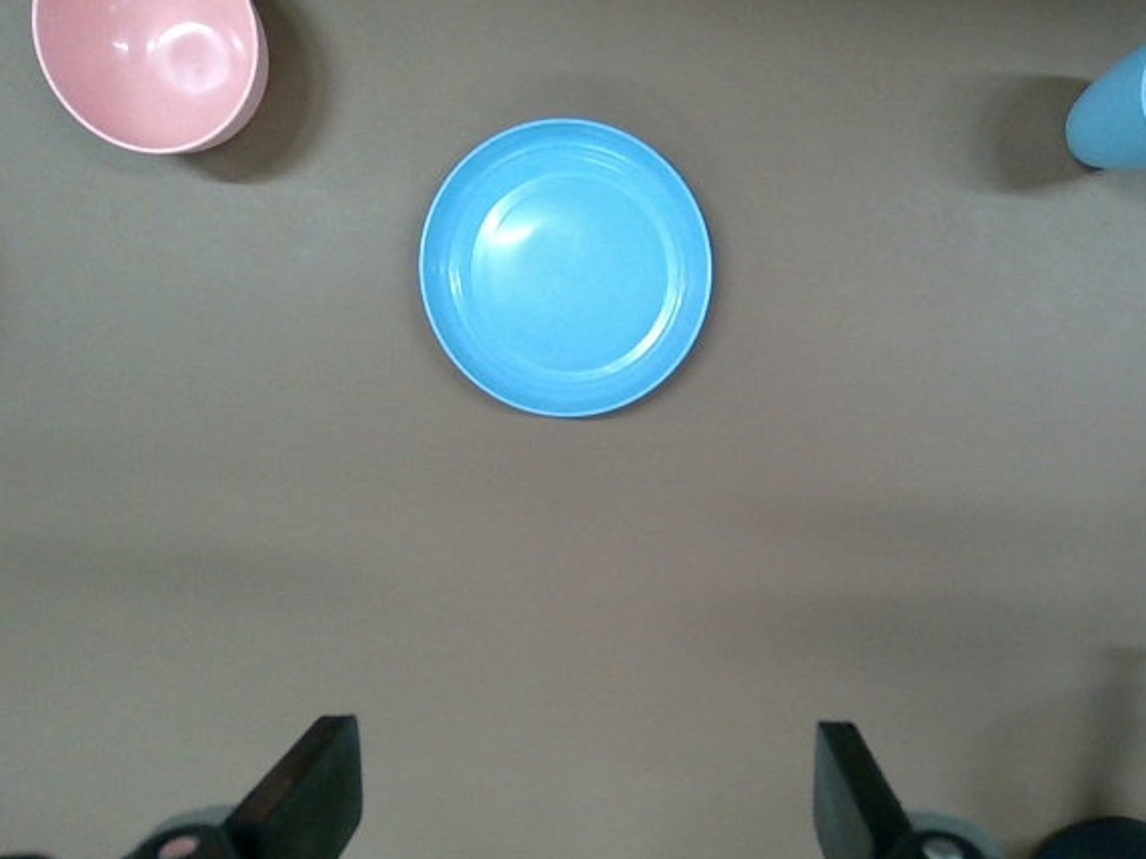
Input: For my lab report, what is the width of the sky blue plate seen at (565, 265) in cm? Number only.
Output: 20.2
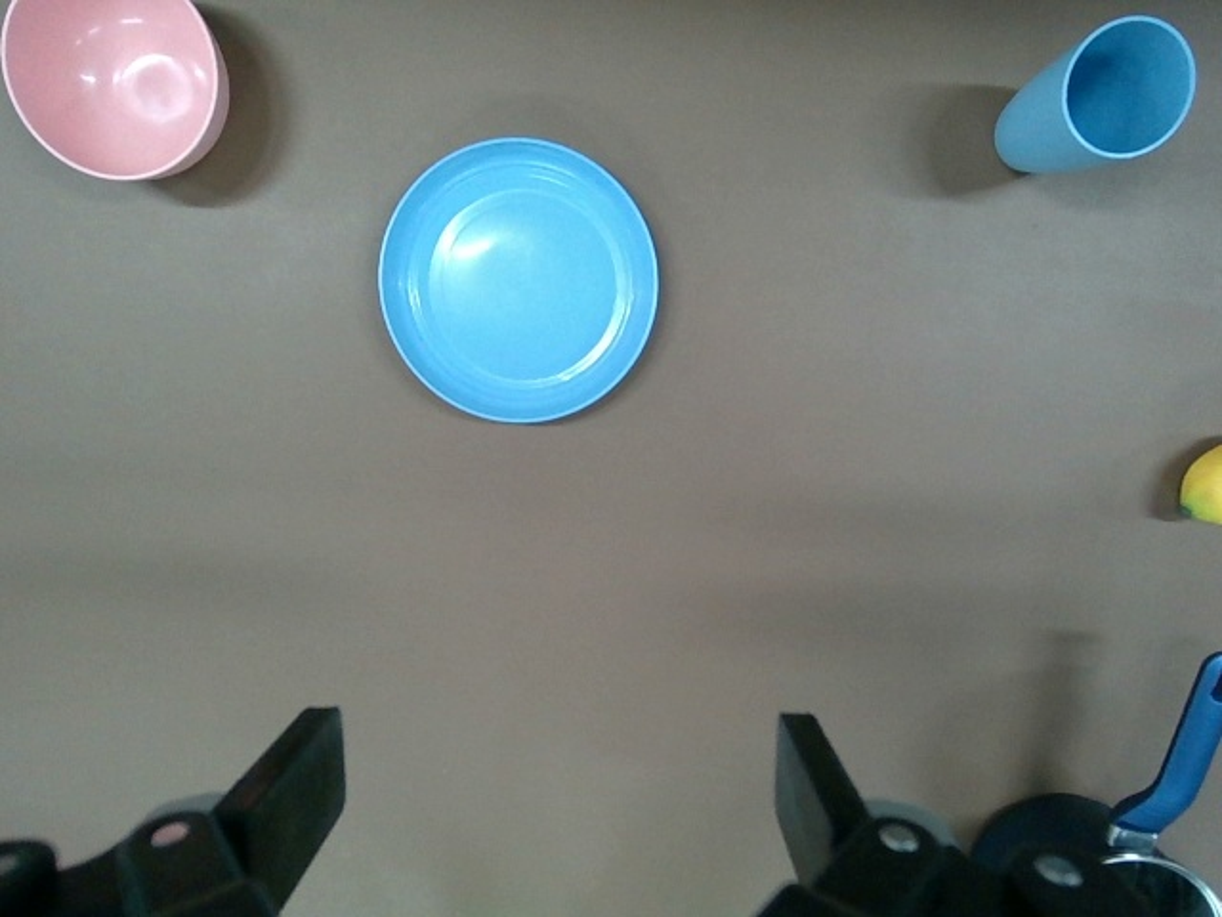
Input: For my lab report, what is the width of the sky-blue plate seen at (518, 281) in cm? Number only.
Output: 20.2
